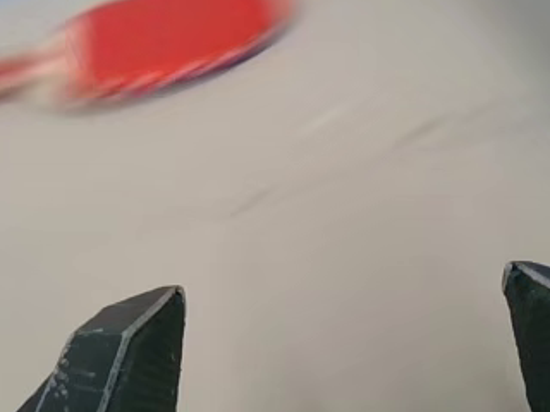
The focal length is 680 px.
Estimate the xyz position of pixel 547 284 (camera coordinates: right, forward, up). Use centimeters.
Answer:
(3.5, 8.7, -1.0)

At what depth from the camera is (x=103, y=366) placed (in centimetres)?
7.0

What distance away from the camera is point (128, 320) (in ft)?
0.267

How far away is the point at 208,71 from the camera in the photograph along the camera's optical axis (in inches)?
14.95

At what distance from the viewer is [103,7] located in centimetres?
46.8

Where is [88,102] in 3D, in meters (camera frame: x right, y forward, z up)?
(-0.104, 0.387, 0.058)

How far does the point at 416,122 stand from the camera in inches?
11.55

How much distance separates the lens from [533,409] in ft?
0.301

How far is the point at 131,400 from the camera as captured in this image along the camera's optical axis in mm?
71

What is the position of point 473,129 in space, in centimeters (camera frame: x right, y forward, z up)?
(8.1, 28.0, 3.1)

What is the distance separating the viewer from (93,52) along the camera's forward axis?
1.343ft

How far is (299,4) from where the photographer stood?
0.437m
